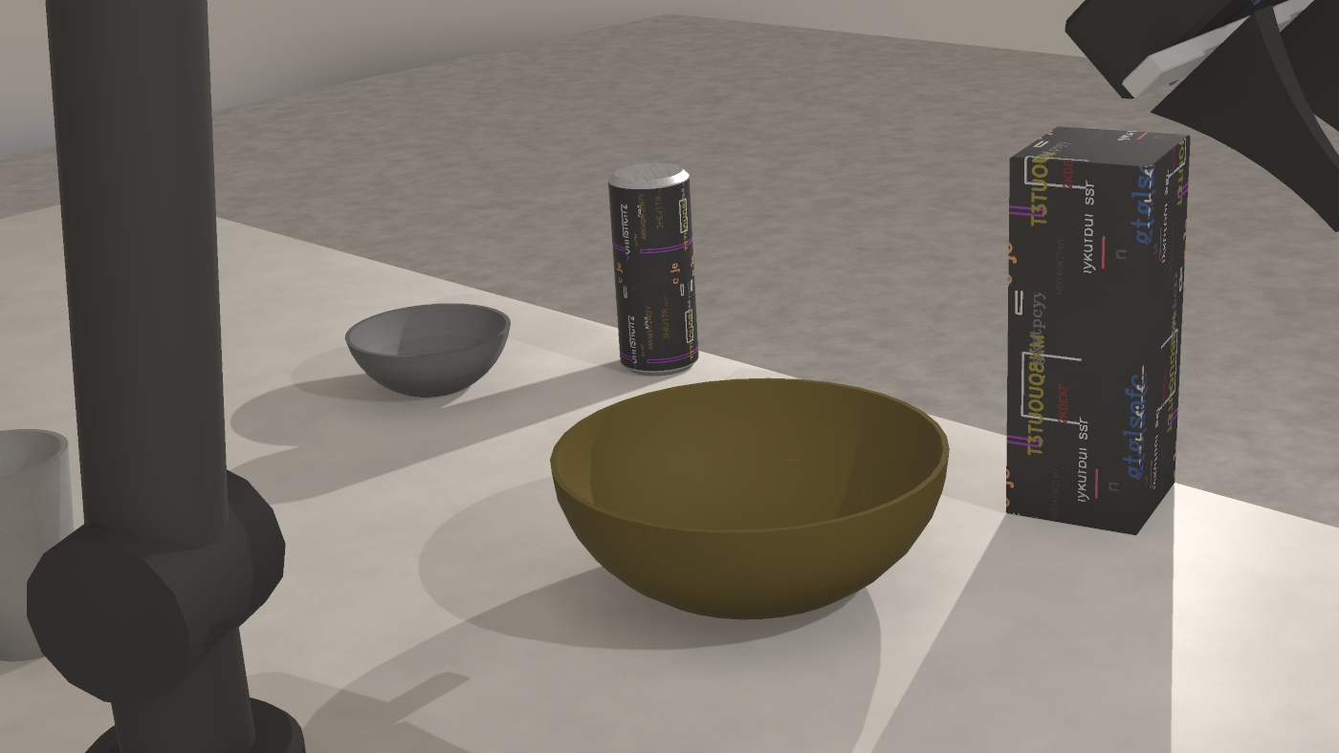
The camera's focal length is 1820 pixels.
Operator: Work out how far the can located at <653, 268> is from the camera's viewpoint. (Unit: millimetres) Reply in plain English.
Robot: The camera is separated from the can located at <653, 268> by 1181 mm.
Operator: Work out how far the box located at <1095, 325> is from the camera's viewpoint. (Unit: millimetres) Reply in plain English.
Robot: The camera is separated from the box located at <1095, 325> by 918 mm.
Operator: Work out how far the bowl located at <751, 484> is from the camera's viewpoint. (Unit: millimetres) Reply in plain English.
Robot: The camera is separated from the bowl located at <751, 484> by 983 mm.
